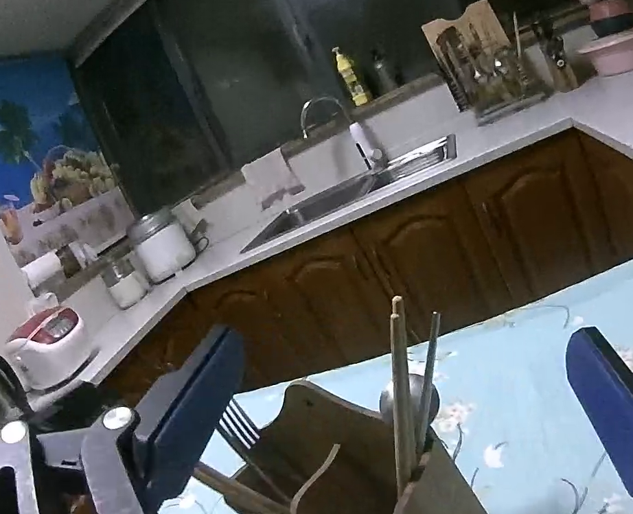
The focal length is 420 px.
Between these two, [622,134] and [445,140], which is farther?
[445,140]

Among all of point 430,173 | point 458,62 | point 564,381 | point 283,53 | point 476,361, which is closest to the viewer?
point 564,381

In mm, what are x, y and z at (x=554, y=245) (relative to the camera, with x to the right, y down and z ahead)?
(694, -23, 1104)

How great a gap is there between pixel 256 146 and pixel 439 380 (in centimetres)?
176.0

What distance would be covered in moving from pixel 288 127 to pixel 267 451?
70.76 inches

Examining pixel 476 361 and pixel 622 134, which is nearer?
pixel 476 361

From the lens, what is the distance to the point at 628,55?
3.207 feet

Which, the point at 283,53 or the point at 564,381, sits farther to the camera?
the point at 283,53

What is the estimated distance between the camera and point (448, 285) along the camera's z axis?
1259 mm

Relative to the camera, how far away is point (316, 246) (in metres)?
1.330

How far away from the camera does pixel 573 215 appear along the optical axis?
1.047 meters

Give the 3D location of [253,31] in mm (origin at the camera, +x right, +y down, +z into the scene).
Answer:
(-345, -1058, 1819)

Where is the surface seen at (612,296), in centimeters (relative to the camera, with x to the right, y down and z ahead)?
(33.0, 5.4, 39.5)

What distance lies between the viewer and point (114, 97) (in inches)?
86.14

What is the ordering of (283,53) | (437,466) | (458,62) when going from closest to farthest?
(437,466) < (458,62) < (283,53)

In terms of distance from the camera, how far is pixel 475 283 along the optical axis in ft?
4.038

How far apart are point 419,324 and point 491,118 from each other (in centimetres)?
77.2

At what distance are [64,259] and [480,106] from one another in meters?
1.879

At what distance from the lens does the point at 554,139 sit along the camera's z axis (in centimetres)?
98.1

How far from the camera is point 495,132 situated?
1.198 metres

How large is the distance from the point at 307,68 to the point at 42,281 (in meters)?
1.526

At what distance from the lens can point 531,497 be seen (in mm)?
265

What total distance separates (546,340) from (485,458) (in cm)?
15.9
